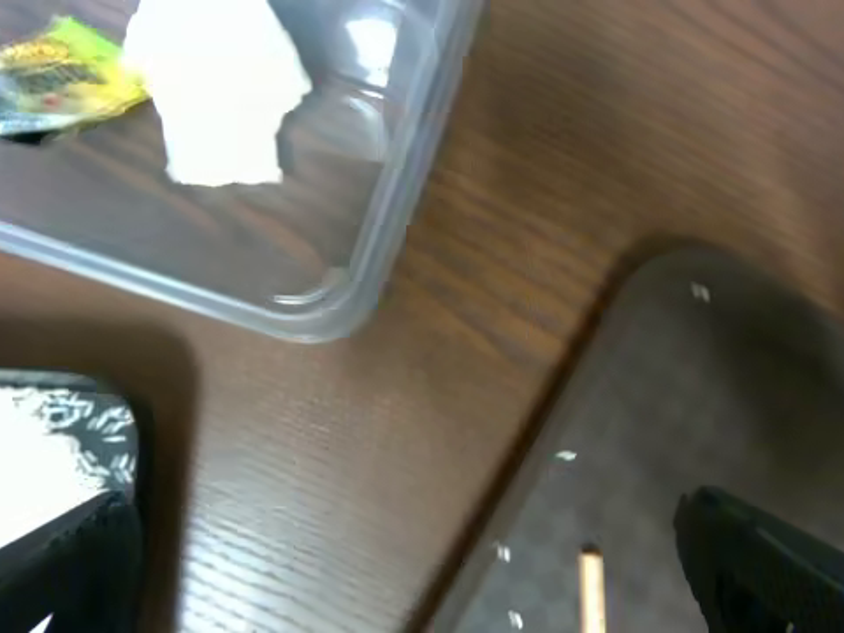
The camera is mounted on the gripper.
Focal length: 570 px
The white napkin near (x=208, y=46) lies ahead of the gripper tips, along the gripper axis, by 175 mm.
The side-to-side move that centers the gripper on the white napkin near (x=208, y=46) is 79 mm left.
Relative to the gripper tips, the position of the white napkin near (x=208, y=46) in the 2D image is higher.
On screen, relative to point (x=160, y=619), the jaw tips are higher.
